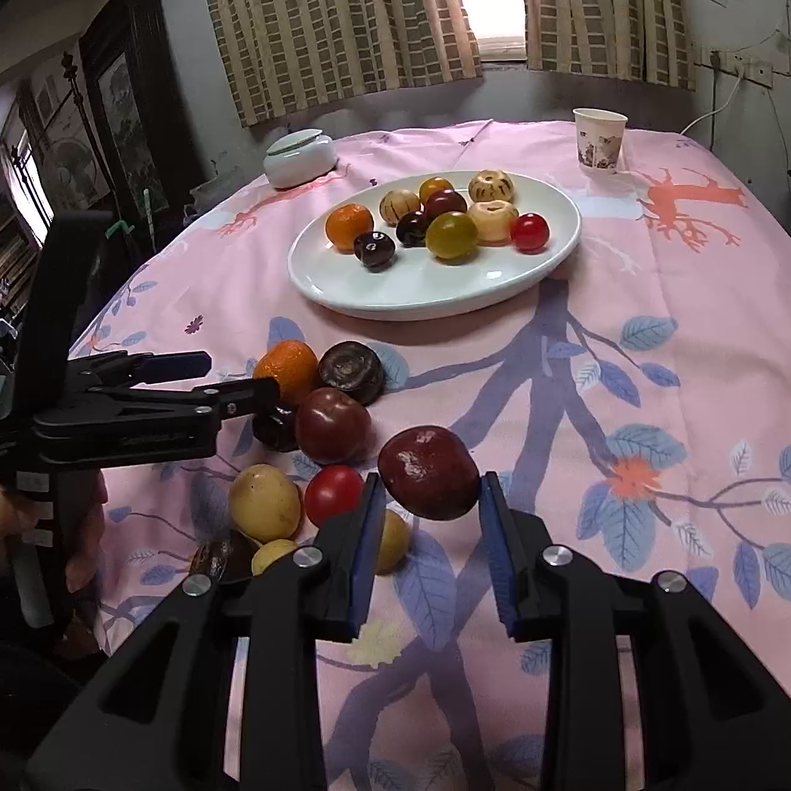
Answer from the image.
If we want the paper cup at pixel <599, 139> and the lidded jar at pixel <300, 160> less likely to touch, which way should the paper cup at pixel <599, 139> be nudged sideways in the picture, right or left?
Right
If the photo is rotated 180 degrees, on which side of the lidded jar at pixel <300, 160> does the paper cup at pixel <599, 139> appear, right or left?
Left
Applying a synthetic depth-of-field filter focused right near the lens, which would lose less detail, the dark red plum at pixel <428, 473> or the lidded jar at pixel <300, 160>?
The dark red plum
